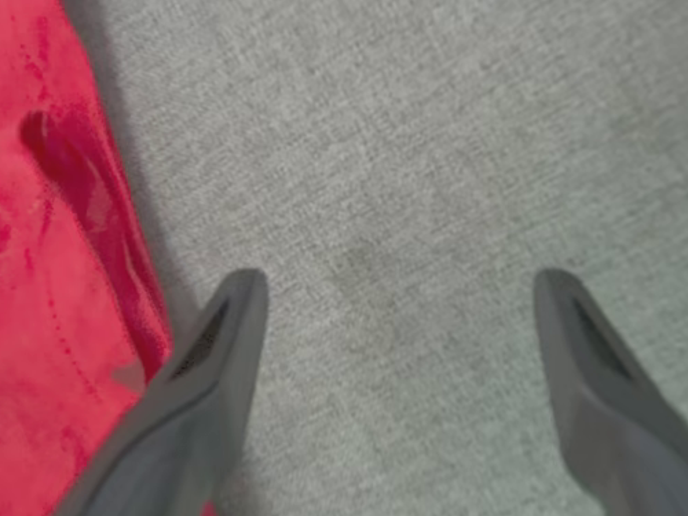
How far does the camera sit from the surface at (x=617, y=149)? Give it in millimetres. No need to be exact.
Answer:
120 millimetres
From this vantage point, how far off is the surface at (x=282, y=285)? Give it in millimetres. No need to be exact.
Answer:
141 millimetres
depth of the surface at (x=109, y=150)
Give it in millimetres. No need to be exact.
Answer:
144 millimetres
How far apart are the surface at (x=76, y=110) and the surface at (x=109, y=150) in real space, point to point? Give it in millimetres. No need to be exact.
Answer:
12 millimetres
